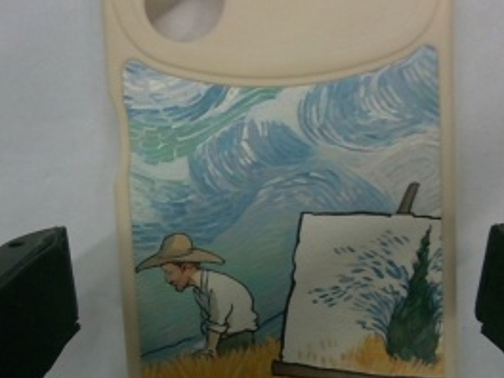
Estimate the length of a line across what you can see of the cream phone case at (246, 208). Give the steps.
True size ~ 8.6 cm
Endpoints: (119, 210), (451, 207)
Apparent size = sqrt((451 - 119)**2 + (210 - 207)**2) = 332 px
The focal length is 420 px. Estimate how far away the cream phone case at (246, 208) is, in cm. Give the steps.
Distance from the camera = focal length * true size / apparent size = 420 * 8.6 / 332 = 10.9 cm
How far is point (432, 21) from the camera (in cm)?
10.7
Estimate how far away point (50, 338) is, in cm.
7.7
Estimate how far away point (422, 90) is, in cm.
10.5
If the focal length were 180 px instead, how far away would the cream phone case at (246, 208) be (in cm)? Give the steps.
Distance from the camera = focal length * true size / apparent size = 180 * 8.6 / 332 = 4.7 cm
